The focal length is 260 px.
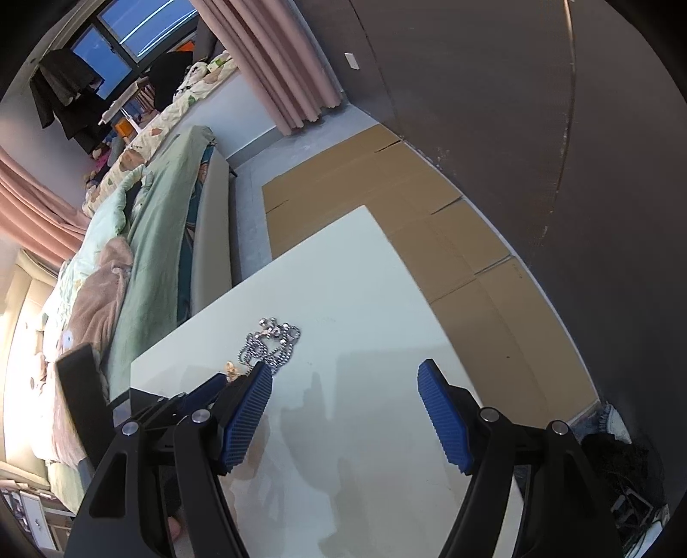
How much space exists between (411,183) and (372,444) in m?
0.89

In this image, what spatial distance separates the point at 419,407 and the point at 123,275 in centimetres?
67.6

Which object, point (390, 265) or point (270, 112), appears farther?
point (270, 112)

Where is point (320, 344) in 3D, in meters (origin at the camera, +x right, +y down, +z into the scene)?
(-0.019, 0.042, 0.218)

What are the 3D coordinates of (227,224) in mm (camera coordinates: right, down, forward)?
(-492, -295, 1020)

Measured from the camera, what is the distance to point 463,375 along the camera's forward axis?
16.1cm

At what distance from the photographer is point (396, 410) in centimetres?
17.1

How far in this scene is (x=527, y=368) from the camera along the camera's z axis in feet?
1.62

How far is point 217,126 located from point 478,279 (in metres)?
1.62

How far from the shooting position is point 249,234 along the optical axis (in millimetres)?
1103

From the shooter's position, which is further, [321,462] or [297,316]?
[297,316]

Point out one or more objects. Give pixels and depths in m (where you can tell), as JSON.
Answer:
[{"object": "table", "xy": [365, 322], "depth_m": 0.210}, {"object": "chain", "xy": [267, 343]}, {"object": "brooch", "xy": [232, 369], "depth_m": 0.236}]

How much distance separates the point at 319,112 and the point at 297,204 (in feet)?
2.44

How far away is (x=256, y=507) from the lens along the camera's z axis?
0.560 feet

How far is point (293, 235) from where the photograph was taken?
979mm

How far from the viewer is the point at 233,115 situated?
1229 mm

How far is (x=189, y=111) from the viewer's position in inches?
42.65

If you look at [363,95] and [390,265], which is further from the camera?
[363,95]
